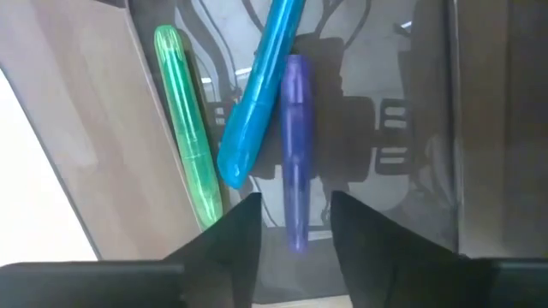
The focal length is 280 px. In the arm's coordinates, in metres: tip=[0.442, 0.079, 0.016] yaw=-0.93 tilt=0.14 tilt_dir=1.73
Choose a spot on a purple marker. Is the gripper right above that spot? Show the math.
Purple marker: at (295, 145)
Spot straight below the gripper: (300, 197)
Gap right in the picture ≈ -0.002 m
Gap up in the picture ≈ 0.022 m
Picture right, in the arm's axes = (cos(yaw), sin(yaw)) = (cos(-0.93), sin(-0.93)) = (0.598, -0.802)
Picture up, in the arm's axes = (-sin(yaw), cos(yaw)) = (0.802, 0.598)
Move = gap right · picture right + gap up · picture up = -0.002 · (0.598, -0.802) + 0.022 · (0.802, 0.598) = (0.016, 0.015) m
New position = tip + move = (0.442, 0.079) + (0.016, 0.015) = (0.458, 0.094) m
Distance to move = √(0.016² + 0.015²) = 0.022 m
Lined up (within 0.02 m)? 0.022 ≥ 0.02, so no
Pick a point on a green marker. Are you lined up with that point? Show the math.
Green marker: at (186, 137)
Spot straight below the gripper: (300, 197)
Gap right in the picture ≈ -0.047 m
Gap up in the picture ≈ 0.024 m
Picture right, in the arm's axes = (cos(yaw), sin(yaw)) = (cos(-0.93), sin(-0.93)) = (0.598, -0.802)
Picture up, in the arm's axes = (-sin(yaw), cos(yaw)) = (0.802, 0.598)
Move = gap right · picture right + gap up · picture up = -0.047 · (0.598, -0.802) + 0.024 · (0.802, 0.598) = (-0.009, 0.052) m
New position = tip + move = (0.442, 0.079) + (-0.009, 0.052) = (0.433, 0.131) m
Distance to move = √((-0.009)² + 0.052²) = 0.053 m
Lined up (within 0.02 m)? 0.053 ≥ 0.02, so no
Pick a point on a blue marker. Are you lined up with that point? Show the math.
Blue marker: at (257, 94)
Spot straight below the gripper: (300, 197)
Gap right in the picture ≈ -0.017 m
Gap up in the picture ≈ 0.041 m
Picture right, in the arm's axes = (cos(yaw), sin(yaw)) = (cos(-0.93), sin(-0.93)) = (0.598, -0.802)
Picture up, in the arm's axes = (-sin(yaw), cos(yaw)) = (0.802, 0.598)
Move = gap right · picture right + gap up · picture up = -0.017 · (0.598, -0.802) + 0.041 · (0.802, 0.598) = (0.023, 0.038) m
New position = tip + move = (0.442, 0.079) + (0.023, 0.038) = (0.465, 0.117) m
Distance to move = √(0.023² + 0.038²) = 0.044 m
Lined up (within 0.02 m)? 0.044 ≥ 0.02, so no
